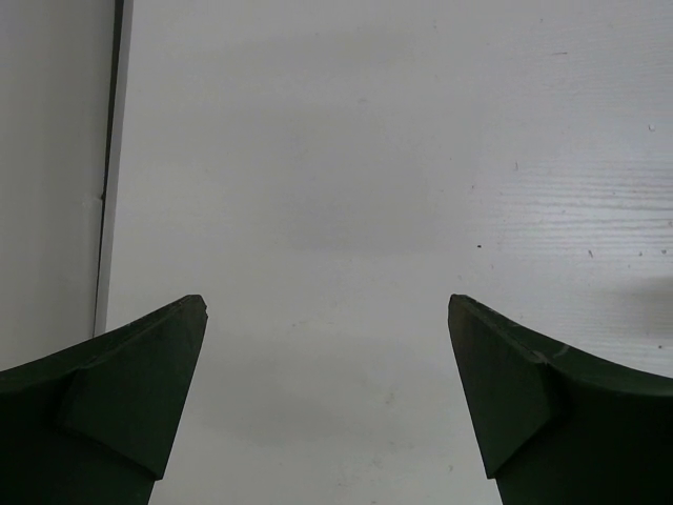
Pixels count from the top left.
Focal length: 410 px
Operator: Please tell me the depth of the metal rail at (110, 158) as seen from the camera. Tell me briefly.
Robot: I'd estimate 46 centimetres.
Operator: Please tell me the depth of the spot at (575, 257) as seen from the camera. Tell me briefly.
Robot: I'd estimate 29 centimetres.
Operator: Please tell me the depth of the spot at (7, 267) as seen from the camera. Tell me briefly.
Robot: I'd estimate 38 centimetres.
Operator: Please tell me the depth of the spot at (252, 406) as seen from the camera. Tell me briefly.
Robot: I'd estimate 35 centimetres.
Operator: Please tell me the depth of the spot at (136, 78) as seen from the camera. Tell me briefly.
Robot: I'd estimate 41 centimetres.
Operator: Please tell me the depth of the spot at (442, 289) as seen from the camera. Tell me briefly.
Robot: I'd estimate 31 centimetres.
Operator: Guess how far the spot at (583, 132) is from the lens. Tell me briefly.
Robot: I'd say 29 centimetres.
